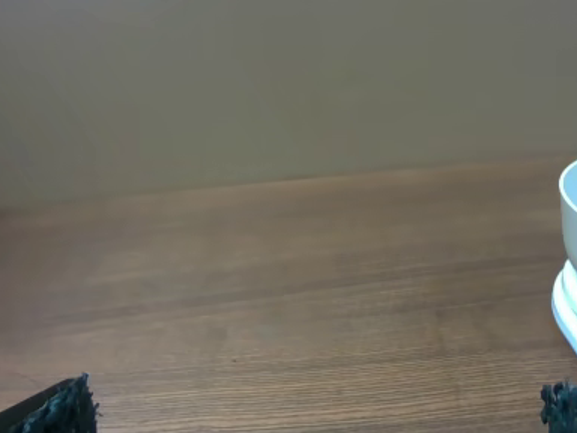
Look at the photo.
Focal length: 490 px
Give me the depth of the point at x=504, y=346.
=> 0.321 meters
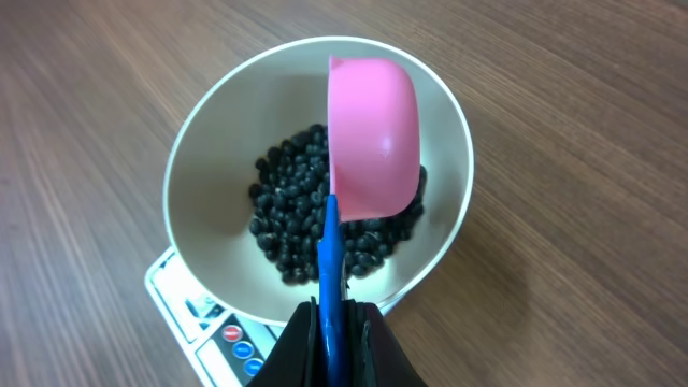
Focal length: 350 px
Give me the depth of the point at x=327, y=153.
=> 0.241 meters
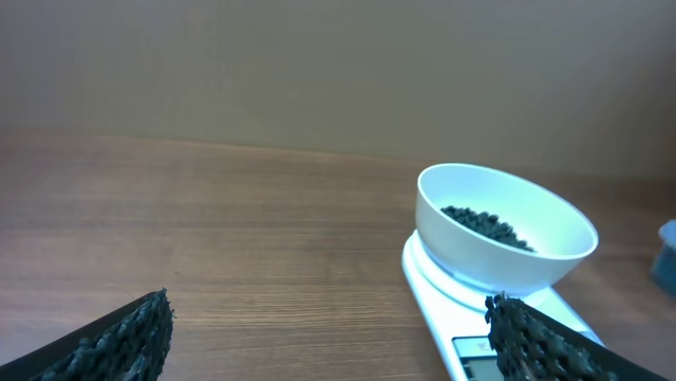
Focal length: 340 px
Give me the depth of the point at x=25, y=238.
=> 0.329 meters
